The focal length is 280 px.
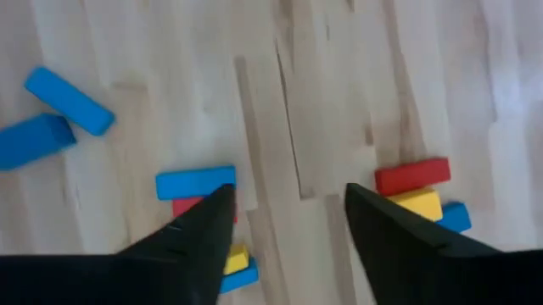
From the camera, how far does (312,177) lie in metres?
0.29

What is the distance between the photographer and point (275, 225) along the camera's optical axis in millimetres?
287

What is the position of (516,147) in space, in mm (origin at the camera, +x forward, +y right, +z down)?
(308, 278, -2)

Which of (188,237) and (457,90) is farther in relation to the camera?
(457,90)

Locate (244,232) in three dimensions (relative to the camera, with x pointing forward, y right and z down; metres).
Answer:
(0.285, -0.027, 0.085)

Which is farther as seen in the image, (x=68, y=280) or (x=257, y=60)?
(x=257, y=60)

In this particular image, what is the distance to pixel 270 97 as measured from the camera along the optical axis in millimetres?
280

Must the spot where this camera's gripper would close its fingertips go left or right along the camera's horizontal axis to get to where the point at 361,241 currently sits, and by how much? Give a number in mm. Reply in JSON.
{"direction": "right", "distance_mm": 20}

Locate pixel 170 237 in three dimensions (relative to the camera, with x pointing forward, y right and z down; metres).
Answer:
(0.064, -0.023, 0.020)

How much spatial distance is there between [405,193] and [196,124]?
22.5 cm

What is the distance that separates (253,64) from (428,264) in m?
0.25

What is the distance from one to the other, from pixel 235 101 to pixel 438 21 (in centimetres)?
23.3

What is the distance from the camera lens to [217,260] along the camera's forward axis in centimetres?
8.0

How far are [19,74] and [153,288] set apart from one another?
319 mm

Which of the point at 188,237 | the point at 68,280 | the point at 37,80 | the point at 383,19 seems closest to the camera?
the point at 68,280

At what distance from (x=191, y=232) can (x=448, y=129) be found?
319mm

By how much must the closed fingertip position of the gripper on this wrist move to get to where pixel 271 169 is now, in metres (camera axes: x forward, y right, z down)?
(0.175, -0.009, 0.002)

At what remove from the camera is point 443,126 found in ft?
0.98

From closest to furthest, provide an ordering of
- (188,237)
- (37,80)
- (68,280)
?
1. (68,280)
2. (188,237)
3. (37,80)

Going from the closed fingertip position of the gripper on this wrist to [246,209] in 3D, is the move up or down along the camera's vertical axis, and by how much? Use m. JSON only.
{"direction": "down", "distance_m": 0.043}

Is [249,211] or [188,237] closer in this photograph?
[188,237]

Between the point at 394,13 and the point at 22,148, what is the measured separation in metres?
0.38

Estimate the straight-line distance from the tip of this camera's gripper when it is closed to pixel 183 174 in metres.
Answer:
0.18

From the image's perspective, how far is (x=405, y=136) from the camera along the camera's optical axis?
0.969 feet

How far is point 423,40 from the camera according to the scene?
0.959 feet

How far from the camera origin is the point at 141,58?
0.27 metres

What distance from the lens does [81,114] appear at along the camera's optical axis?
0.25 metres
